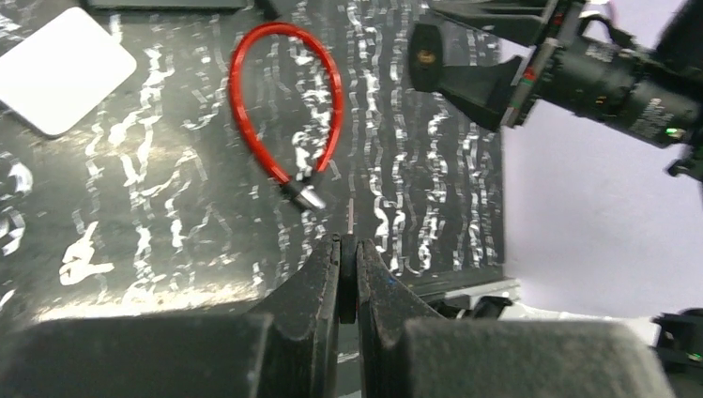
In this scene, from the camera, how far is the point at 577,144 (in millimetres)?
800

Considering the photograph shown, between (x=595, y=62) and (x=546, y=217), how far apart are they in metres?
0.603

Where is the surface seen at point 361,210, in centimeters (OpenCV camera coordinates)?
(1.6, 1.8, 61.6)

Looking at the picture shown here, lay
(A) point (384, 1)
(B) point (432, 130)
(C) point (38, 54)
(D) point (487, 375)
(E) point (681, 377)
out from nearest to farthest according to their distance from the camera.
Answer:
(D) point (487, 375) < (C) point (38, 54) < (E) point (681, 377) < (A) point (384, 1) < (B) point (432, 130)

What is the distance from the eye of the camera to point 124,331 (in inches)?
1.29

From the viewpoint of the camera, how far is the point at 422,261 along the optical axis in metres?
0.702

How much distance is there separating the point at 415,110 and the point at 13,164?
0.550 m

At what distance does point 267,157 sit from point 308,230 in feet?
0.379

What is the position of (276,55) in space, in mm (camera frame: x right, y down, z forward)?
(-97, -186, 526)

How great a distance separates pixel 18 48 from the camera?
33.9 centimetres

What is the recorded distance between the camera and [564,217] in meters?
0.817

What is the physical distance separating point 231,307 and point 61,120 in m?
0.258

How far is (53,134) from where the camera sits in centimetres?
35.4

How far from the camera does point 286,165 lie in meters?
0.533

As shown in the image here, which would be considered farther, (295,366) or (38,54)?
(38,54)

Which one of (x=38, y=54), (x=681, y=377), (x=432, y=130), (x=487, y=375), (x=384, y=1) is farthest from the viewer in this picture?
(x=432, y=130)

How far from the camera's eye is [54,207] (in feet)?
1.217

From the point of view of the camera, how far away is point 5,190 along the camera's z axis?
0.349m

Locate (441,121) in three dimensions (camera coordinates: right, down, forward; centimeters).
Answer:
(16.7, -14.3, 74.9)

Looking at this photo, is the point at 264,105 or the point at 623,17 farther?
the point at 623,17

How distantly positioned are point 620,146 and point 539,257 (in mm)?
270

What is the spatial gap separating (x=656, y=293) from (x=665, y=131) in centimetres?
54.2

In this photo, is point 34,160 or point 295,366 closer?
point 295,366
